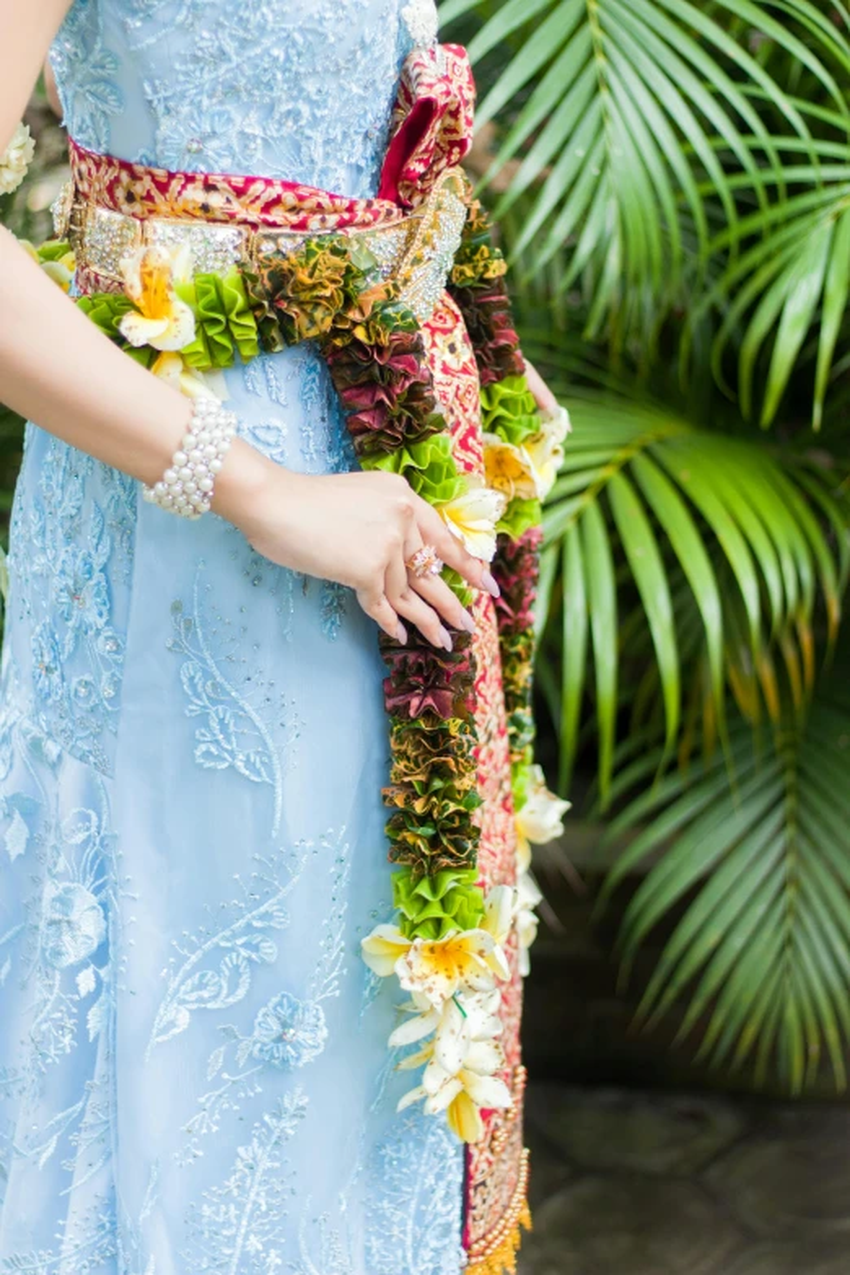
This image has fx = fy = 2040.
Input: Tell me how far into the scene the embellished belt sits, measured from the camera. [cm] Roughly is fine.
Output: around 114cm
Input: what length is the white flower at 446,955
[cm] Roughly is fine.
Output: around 8cm
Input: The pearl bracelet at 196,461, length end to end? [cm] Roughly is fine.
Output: around 6cm
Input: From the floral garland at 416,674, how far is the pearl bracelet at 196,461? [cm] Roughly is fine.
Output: around 20cm
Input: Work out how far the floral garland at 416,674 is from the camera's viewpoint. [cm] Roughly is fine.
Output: around 118cm
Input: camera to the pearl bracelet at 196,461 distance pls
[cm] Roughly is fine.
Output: around 106cm
